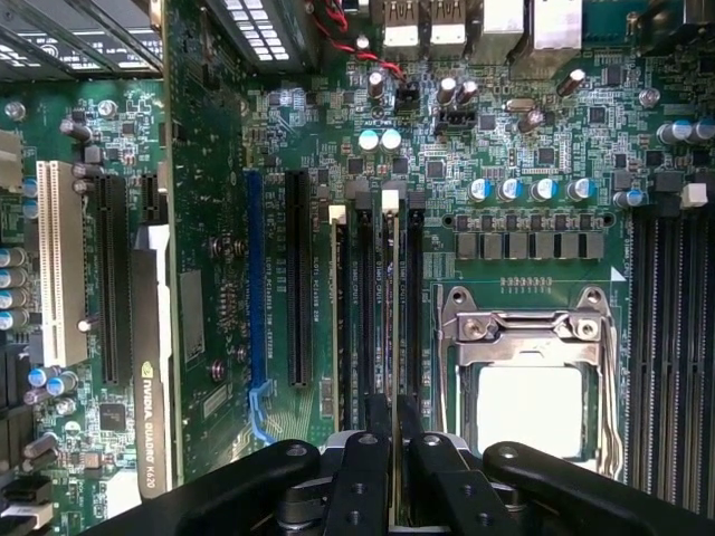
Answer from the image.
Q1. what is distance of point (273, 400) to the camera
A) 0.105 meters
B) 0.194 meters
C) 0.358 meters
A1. B)

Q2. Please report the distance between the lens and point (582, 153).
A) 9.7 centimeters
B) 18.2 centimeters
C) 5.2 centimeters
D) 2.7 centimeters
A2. B)

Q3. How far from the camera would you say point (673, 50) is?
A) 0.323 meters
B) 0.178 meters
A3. B)

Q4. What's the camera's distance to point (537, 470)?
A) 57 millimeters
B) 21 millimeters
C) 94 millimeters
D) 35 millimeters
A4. C)

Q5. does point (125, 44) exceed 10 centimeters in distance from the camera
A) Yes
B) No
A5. A)

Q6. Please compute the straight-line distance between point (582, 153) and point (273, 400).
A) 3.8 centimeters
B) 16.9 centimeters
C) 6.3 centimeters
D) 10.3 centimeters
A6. B)

